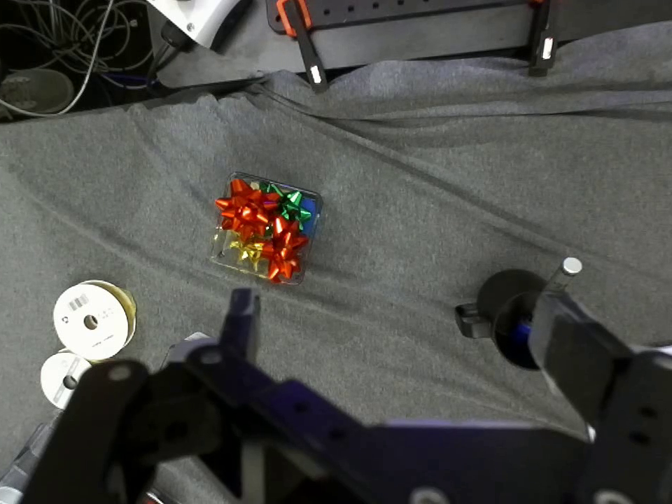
### For my lab report, what is the width of the ribbon spool near (94, 312)?
11.2 cm

